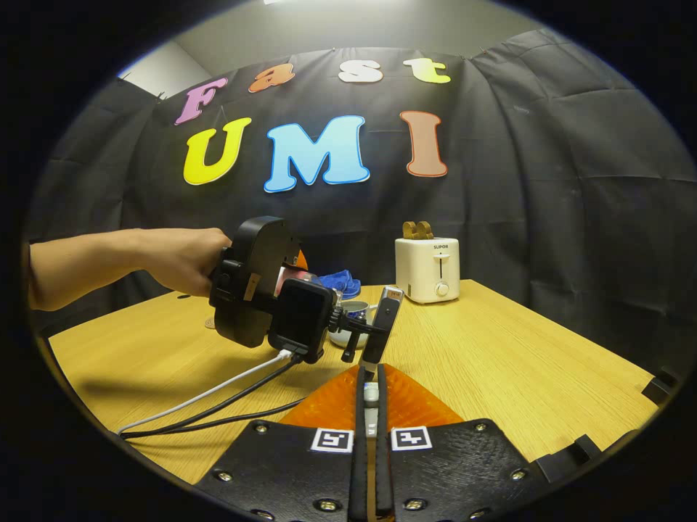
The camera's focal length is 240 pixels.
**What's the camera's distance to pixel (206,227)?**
748 mm.

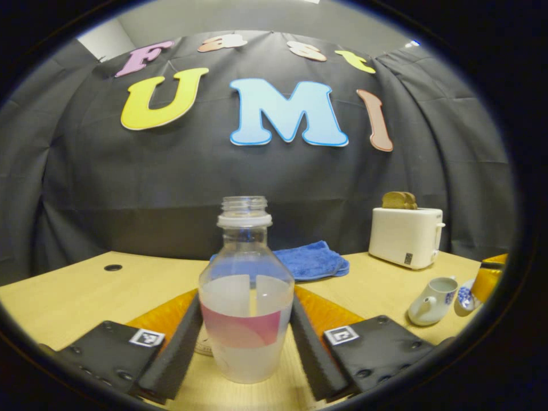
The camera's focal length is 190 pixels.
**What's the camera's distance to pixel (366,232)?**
591 mm.

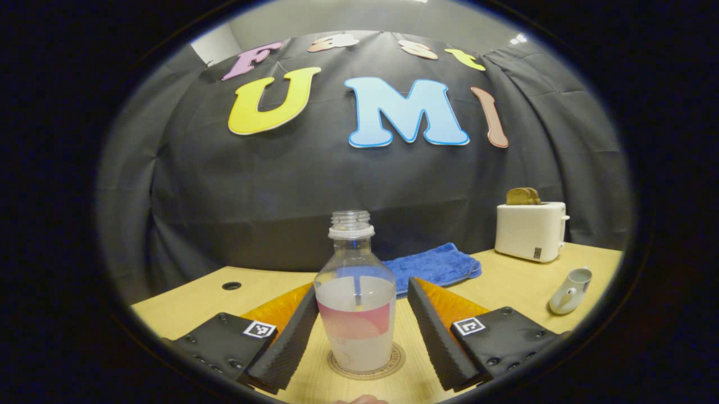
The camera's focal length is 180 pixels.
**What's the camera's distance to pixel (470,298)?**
257 mm.

